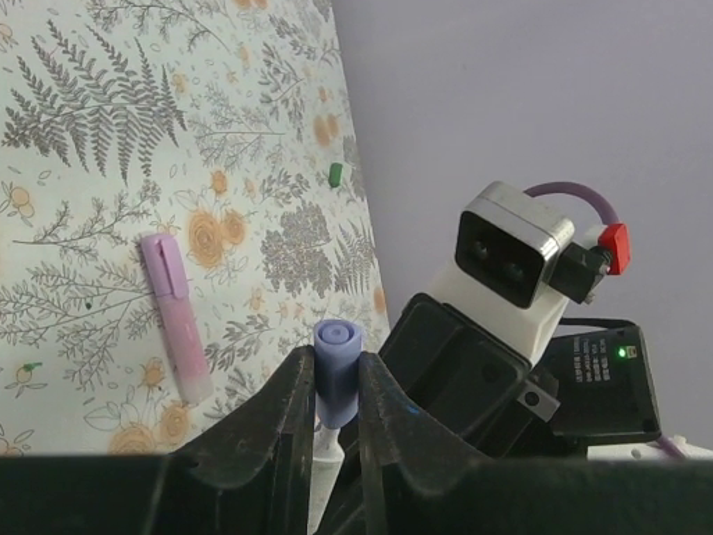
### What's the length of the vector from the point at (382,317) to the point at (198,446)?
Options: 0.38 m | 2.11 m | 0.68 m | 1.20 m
0.68 m

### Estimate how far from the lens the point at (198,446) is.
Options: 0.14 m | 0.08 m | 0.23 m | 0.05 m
0.08 m

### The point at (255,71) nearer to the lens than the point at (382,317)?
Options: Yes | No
Yes

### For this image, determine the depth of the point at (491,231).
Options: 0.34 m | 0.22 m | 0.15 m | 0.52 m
0.22 m

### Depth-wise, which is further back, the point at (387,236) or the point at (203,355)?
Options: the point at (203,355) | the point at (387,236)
the point at (387,236)

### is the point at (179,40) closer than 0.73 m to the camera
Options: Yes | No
Yes

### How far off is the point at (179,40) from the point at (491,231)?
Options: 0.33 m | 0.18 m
0.33 m

